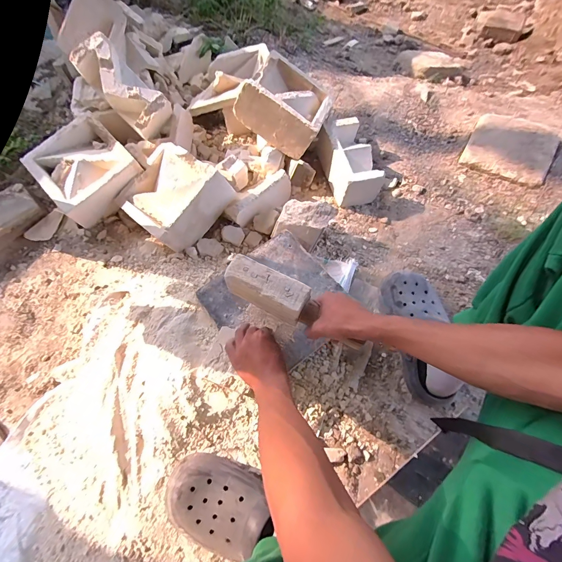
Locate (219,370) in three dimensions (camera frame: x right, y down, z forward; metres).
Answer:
(-0.109, 0.159, 0.562)

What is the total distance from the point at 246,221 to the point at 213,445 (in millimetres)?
466

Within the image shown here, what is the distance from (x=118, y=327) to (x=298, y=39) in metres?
1.099

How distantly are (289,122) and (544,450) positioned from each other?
72.6cm

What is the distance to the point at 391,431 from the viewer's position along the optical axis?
59.3 centimetres

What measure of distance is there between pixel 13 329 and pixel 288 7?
1.681 meters

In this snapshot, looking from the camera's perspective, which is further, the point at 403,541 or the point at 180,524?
the point at 180,524

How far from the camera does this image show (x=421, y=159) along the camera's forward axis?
0.869 meters

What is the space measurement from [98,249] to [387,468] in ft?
2.552

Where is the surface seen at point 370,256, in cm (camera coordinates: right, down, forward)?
(21.4, -6.0, 75.7)

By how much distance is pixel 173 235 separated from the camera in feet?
2.228

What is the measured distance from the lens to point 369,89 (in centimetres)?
99.6

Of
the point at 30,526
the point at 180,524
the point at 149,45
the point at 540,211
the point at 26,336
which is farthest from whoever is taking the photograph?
the point at 149,45

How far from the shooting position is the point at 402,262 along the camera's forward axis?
749mm

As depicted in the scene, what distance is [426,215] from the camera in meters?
0.797

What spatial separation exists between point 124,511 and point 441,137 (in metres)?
1.133

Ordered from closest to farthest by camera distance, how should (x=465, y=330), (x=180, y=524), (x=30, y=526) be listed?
(x=465, y=330), (x=180, y=524), (x=30, y=526)

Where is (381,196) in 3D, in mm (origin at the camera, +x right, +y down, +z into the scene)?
(263, -220, 824)

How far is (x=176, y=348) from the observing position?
0.583 meters

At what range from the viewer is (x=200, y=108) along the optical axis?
0.871 m

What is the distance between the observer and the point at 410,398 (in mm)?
626

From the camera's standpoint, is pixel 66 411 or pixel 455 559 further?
pixel 66 411

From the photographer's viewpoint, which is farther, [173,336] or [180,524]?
[173,336]
